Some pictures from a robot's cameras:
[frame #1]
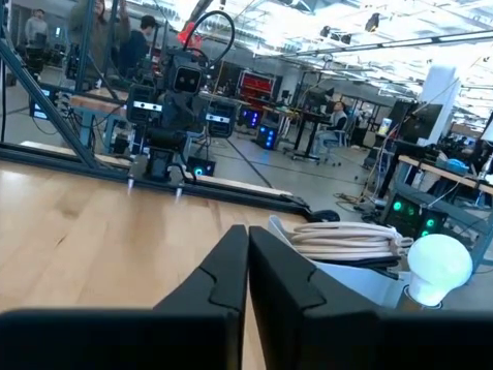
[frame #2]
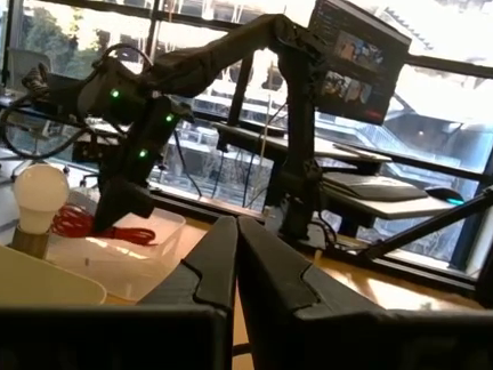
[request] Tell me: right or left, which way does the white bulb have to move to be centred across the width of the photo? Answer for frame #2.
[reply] Right
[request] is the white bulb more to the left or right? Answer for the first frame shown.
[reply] Right
